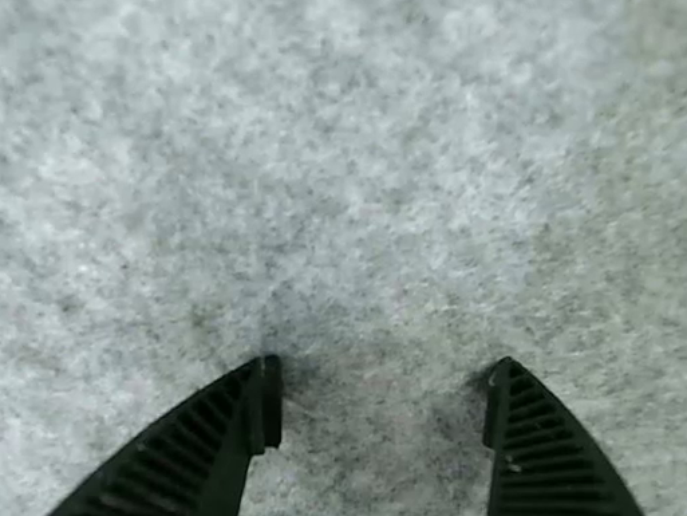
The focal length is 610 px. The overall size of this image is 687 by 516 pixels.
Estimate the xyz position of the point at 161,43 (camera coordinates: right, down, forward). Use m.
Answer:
(-0.035, -0.041, 0.116)

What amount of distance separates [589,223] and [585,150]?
16 millimetres

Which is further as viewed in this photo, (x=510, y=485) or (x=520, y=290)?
(x=520, y=290)

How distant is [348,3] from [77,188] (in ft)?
0.217

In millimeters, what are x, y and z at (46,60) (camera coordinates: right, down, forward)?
(-57, -38, 116)

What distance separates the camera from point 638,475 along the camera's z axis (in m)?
0.163

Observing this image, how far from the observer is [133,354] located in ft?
0.460

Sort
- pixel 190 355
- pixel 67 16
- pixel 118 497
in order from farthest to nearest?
1. pixel 190 355
2. pixel 67 16
3. pixel 118 497

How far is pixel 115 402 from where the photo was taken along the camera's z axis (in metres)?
0.145

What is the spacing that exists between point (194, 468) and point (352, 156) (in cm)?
6.9

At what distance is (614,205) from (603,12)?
0.130 ft

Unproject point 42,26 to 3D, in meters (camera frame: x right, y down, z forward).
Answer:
(-0.057, -0.044, 0.113)

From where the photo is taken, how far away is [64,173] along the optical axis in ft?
0.406

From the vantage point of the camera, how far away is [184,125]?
12.2cm

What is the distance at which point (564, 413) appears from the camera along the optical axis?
114 millimetres

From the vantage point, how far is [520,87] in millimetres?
126

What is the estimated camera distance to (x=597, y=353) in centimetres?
15.0

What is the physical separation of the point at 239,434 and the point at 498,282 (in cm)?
6.8

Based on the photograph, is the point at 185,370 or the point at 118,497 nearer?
the point at 118,497

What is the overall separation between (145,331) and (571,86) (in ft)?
0.346

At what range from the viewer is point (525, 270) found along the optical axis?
14.1cm

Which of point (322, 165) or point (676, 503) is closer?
point (322, 165)

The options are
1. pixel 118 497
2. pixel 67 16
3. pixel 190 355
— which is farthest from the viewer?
pixel 190 355
